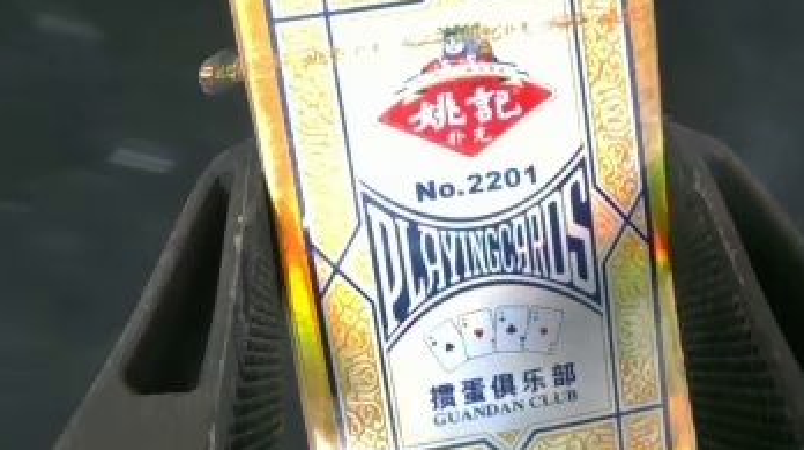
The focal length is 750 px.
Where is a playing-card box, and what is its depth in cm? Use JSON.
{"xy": [447, 15], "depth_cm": 9.8}
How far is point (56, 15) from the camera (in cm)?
17.9
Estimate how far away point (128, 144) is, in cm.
18.4
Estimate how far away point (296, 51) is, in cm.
9.7
